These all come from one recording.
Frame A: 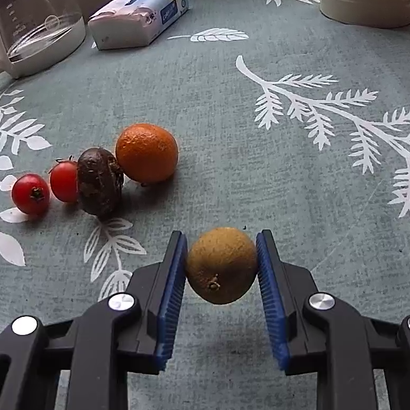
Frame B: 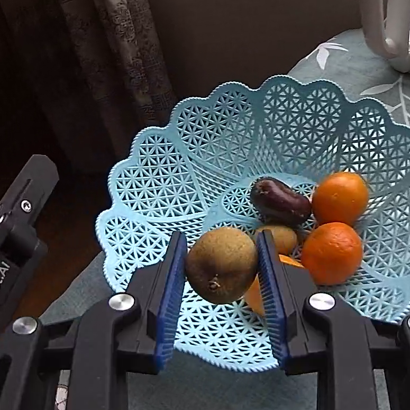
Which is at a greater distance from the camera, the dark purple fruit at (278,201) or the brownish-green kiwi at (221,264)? the dark purple fruit
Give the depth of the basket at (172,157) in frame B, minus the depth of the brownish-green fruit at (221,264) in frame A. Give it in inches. 6.0 in
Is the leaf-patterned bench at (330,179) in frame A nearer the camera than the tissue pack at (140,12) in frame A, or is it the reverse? the leaf-patterned bench
